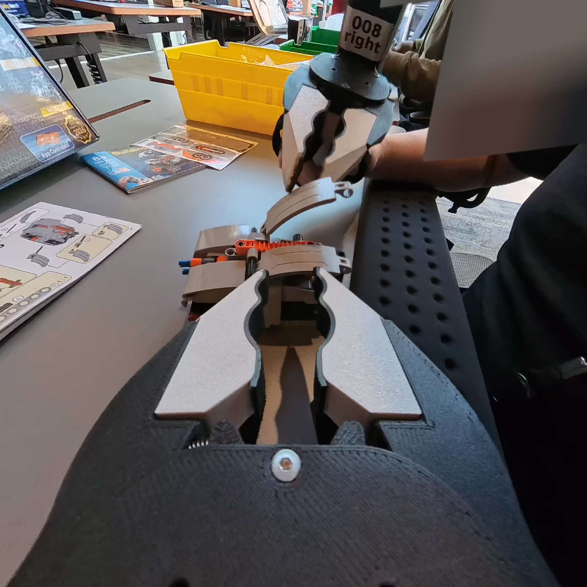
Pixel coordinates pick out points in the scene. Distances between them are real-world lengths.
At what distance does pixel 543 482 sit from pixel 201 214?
1.211 feet

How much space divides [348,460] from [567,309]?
0.686 ft

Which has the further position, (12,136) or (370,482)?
(12,136)

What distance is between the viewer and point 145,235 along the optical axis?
263 millimetres

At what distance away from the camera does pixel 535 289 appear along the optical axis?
191mm

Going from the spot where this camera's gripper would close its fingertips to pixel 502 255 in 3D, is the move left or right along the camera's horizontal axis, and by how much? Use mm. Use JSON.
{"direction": "right", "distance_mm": 210}

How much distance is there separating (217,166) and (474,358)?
40.1cm

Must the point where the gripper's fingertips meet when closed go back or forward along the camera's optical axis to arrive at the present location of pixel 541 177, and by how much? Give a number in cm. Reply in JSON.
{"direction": "forward", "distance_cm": 15.2}

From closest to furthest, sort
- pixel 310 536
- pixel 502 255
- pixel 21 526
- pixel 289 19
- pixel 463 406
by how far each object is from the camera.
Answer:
pixel 310 536, pixel 463 406, pixel 21 526, pixel 502 255, pixel 289 19

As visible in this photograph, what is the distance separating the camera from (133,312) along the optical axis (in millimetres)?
201

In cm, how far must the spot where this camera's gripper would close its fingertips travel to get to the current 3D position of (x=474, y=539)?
12.8

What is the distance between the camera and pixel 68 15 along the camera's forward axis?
150.2 cm

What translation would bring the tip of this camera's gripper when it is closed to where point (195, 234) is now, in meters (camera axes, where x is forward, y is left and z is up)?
(0.119, 0.108, 0.051)

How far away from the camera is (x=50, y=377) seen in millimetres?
163

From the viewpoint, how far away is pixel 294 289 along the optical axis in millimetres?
162

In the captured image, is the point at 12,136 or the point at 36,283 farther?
the point at 12,136

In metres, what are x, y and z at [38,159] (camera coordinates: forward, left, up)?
(0.284, 0.294, 0.155)

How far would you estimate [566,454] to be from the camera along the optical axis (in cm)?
14.3

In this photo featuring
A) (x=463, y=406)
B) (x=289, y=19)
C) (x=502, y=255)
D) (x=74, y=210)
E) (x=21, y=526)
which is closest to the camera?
(x=463, y=406)

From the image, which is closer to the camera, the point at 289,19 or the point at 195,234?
the point at 195,234

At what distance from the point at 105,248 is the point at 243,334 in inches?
9.30

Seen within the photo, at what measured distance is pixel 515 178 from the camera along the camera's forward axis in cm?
33.9

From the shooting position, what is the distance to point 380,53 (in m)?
0.211

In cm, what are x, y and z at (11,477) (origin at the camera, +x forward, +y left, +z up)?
(12.9, 14.8, -9.6)

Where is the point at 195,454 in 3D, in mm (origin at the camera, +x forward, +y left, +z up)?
(52, 21, -34)

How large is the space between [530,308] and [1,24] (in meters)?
0.584

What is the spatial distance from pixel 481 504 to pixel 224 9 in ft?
15.794
